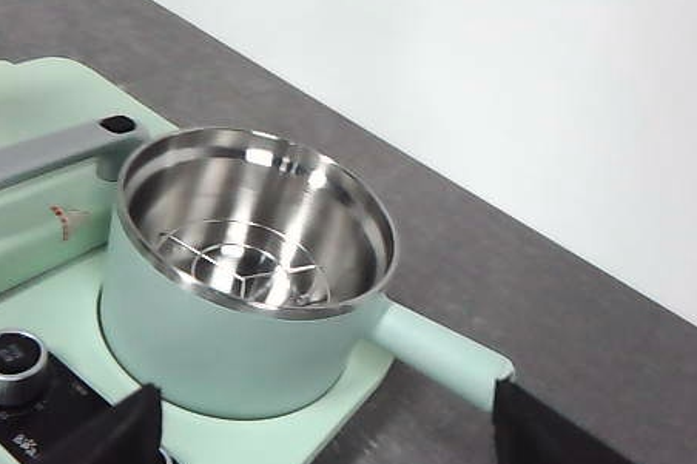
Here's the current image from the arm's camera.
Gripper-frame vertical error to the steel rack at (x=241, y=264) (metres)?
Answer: 0.094 m down.
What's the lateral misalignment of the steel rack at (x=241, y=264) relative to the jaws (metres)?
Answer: 0.052 m left.
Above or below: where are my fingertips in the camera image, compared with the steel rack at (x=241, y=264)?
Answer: Below.
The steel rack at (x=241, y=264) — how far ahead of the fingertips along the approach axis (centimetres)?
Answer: 28.0 cm.
